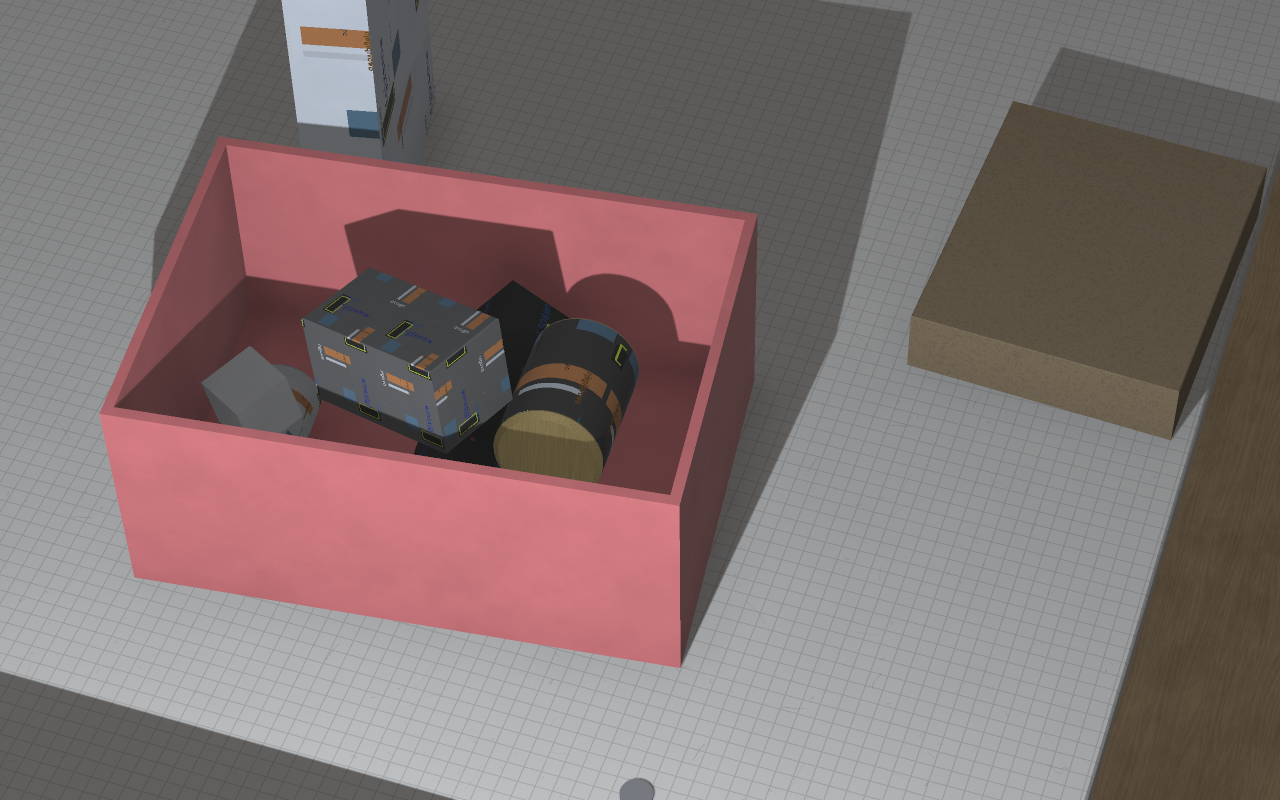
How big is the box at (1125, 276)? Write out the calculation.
Real span ≈ 20.0 cm
Opposite edges: (953, 227), (1222, 305)
Apparent span = √((1222 − 953)² + (305 − 227)²) = 280 px
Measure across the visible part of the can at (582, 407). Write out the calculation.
Real span ≈ 7.2 cm
Opposite edges: (518, 383), (621, 422)
Apparent span = √((621 − 518)² + (422 − 383)²) = 110 px
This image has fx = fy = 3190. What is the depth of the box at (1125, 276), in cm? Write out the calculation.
Depth = focal length × real span ÷ apparent span = 3190 × 20.0 ÷ 280 = 227.9 cm
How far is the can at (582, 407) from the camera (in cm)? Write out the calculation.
Depth = focal length × real span ÷ apparent span = 3190 × 7.2 ÷ 110 = 208.8 cm
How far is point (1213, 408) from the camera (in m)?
3.510
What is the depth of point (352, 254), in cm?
226.4
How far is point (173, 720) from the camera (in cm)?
209.5
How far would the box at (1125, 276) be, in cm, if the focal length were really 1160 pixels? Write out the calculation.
Depth = focal length × real span ÷ apparent span = 1160 × 20.0 ÷ 280 = 82.9 cm
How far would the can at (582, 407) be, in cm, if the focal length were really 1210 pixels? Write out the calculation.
Depth = focal length × real span ÷ apparent span = 1210 × 7.2 ÷ 110 = 79.2 cm
